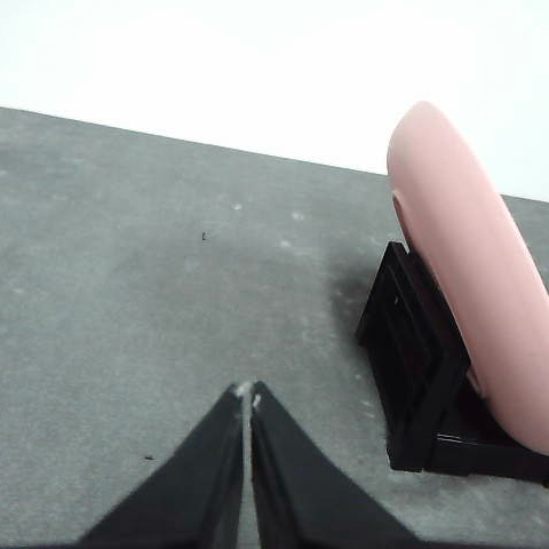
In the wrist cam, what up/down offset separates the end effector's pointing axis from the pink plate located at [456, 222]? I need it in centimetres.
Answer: The TCP, moving up or down in the tool frame to center on the pink plate, needs to go 1.7cm up.
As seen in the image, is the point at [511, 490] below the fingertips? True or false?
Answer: True.
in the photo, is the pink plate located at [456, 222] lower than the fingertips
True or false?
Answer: False.
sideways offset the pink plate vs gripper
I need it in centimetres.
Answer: For the fingers to line up with the pink plate, the hand should shift 8.3cm to the right.
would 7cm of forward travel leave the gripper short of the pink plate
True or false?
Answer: True.
